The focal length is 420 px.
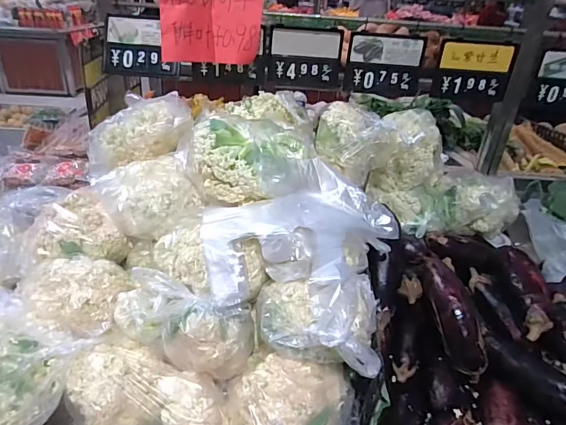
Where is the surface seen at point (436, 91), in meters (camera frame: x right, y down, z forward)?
(0.460, -0.362, 1.293)

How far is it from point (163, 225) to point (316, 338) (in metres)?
0.389

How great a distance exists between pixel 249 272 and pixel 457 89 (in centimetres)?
90.6

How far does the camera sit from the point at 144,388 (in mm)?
658

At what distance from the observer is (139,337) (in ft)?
2.298

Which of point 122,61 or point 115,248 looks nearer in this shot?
point 115,248

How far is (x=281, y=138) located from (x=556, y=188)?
2.861 feet

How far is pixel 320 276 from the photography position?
26.43 inches

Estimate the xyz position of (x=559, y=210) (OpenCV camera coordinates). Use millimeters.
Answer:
(794, -4, 1241)

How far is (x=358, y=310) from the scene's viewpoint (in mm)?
680

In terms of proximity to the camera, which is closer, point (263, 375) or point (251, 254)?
point (263, 375)

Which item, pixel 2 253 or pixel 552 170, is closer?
pixel 2 253

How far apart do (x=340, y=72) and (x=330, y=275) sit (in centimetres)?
79.2

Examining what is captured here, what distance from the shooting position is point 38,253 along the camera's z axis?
769mm

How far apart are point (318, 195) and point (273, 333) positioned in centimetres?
25.6

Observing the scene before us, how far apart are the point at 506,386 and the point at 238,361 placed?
1.523 ft

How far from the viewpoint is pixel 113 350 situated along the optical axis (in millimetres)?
687

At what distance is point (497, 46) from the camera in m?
1.206

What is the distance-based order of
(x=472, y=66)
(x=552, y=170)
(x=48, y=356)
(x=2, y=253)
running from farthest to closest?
(x=552, y=170), (x=472, y=66), (x=2, y=253), (x=48, y=356)

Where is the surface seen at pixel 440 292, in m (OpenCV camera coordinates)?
(0.284, 0.144, 0.770)

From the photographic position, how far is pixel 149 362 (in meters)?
0.677

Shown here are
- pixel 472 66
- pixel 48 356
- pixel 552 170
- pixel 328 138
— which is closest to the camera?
pixel 48 356

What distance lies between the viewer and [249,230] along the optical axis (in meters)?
0.713
